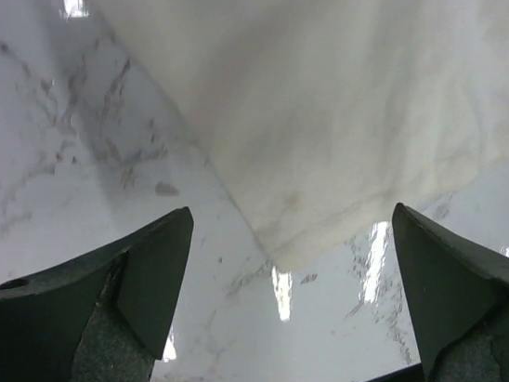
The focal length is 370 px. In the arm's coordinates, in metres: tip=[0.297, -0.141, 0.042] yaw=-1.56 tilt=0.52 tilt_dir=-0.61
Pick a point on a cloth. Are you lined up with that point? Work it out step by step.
Cloth: pixel (351, 81)
Where the gripper would land: (269, 180)
Offset right in the picture ≈ 0.039 m
Offset up in the picture ≈ 0.046 m
Picture right, in the arm's axes = (cos(yaw), sin(yaw)) = (cos(-1.56), sin(-1.56)) = (0.011, -1.000)
Picture up, in the arm's axes = (-sin(yaw), cos(yaw)) = (1.000, 0.011)
Move = offset right × picture right + offset up × picture up = 0.039 × (0.011, -1.000) + 0.046 × (1.000, 0.011) = (0.046, -0.038) m
New position = tip + move = (0.297, -0.141) + (0.046, -0.038) = (0.343, -0.179) m
Distance to move = √(0.046² + (-0.038)²) = 0.060 m
Lined up (within 0.02 m)? 0.060 ≥ 0.02, so no
